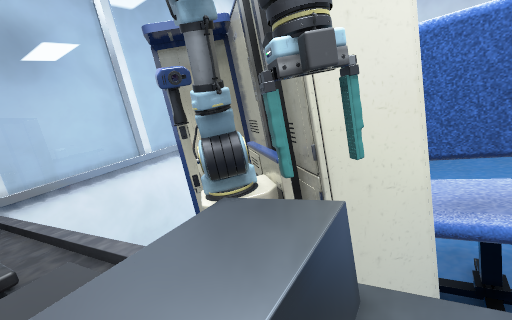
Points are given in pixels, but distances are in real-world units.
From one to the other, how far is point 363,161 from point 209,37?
42.2 centimetres

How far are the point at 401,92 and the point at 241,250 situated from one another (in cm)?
49.3

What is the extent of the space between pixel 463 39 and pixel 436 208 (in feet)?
2.194

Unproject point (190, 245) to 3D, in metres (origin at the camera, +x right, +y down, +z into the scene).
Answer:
(-0.058, 0.076, 0.238)

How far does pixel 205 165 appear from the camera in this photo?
2.124 feet

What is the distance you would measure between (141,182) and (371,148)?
6.926ft

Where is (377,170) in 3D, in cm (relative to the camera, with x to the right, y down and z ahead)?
(25.3, 2.2, 55.4)

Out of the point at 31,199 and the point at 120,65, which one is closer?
the point at 31,199

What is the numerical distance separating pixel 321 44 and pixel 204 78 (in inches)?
15.73

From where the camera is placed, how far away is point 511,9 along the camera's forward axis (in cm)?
74.4

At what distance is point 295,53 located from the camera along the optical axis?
274mm

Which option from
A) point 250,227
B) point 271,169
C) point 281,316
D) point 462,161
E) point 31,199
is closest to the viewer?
point 281,316

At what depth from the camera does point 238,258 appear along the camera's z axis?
0.659 feet

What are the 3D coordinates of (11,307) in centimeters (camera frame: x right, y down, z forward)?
(-24.4, 14.7, 26.5)

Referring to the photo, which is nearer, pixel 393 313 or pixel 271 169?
pixel 393 313

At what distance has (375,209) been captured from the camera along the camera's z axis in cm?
56.8

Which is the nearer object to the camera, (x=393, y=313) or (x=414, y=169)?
(x=393, y=313)

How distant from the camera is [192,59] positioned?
59.3 cm

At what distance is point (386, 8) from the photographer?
50.3 centimetres

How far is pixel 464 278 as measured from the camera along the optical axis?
141.2 centimetres

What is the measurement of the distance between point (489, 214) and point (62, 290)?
4.298 feet

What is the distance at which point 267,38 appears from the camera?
35.3cm

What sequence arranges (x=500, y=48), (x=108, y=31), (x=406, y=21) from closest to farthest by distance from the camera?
(x=406, y=21), (x=500, y=48), (x=108, y=31)
